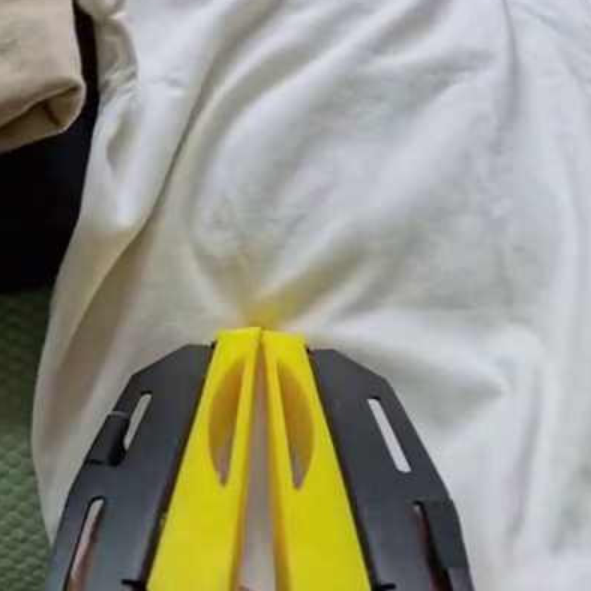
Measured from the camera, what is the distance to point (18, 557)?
155 mm

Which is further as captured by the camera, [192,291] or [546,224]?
[546,224]

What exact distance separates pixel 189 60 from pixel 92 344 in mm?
174

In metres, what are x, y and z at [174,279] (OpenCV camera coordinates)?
(-0.057, -0.008, 0.194)

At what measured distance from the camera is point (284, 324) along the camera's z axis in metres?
0.196

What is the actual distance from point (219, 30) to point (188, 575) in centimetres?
29.6

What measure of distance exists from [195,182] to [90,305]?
3.24 inches

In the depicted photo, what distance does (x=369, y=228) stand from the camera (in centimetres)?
21.8

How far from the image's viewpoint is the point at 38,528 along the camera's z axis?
15.9cm

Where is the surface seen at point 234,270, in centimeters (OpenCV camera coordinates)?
(-2.9, -1.2, 20.1)

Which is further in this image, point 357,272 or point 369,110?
point 369,110

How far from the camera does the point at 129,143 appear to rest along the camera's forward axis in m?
0.198

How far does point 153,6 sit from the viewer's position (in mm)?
264

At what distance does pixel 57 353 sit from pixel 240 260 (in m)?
0.096

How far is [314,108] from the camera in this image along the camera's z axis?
0.798 feet

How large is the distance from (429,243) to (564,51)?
298 mm

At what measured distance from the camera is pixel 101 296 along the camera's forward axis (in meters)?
0.183

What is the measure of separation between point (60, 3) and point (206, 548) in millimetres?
215

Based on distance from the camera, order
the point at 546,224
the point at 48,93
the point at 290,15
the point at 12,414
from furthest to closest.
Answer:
the point at 290,15 → the point at 546,224 → the point at 12,414 → the point at 48,93

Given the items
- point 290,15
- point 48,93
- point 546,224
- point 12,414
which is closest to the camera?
point 48,93

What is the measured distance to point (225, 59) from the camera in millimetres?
247

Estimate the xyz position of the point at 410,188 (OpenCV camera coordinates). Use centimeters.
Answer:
(6.4, -6.1, 23.0)

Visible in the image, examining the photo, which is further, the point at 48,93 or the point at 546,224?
the point at 546,224
